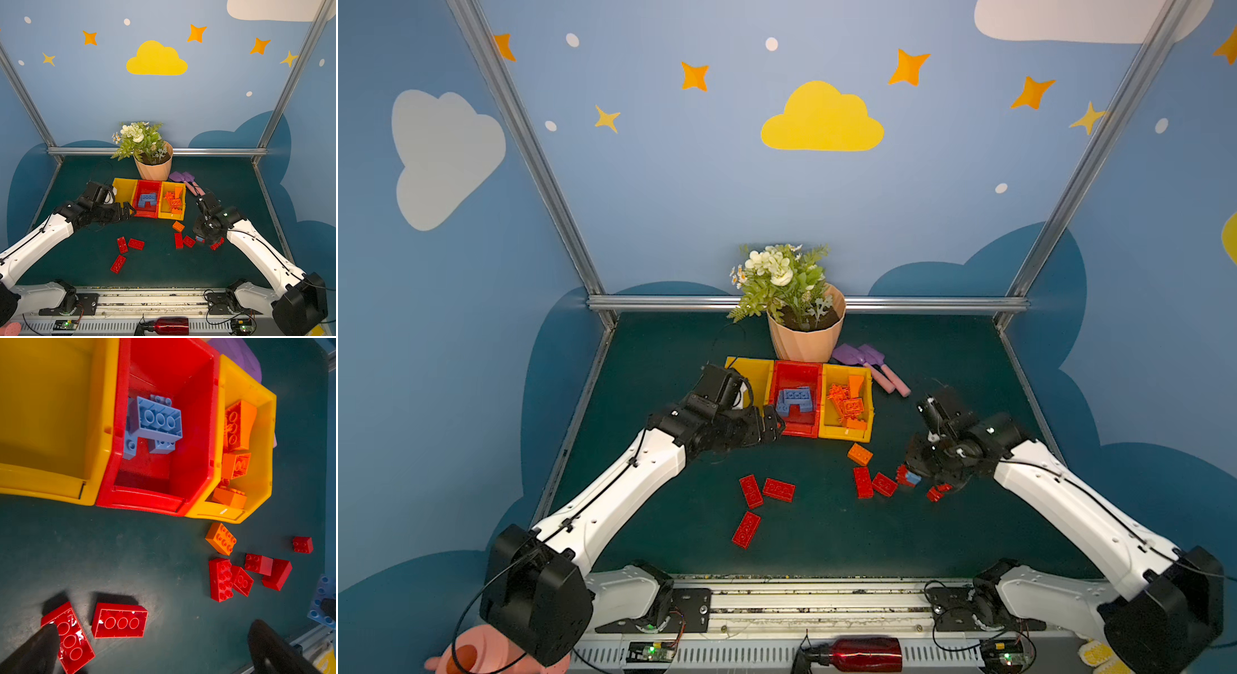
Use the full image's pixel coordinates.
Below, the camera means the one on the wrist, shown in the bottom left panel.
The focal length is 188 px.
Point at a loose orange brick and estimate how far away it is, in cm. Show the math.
Pixel: (221, 538)
Endpoints: (210, 528), (232, 550)
Size in the image = sqrt((232 - 210)**2 + (550 - 528)**2) = 31 px
Physical size ~ 5.3 cm
Depth = focal length * physical size / size in the image = 188 * 5.3 / 31 = 32.1 cm
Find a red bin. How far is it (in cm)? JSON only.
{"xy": [145, 500], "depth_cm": 21.9}
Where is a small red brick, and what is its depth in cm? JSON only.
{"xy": [302, 545], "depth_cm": 44.1}
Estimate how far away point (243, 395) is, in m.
0.26
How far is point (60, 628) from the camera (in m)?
0.20
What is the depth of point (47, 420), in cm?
20.2
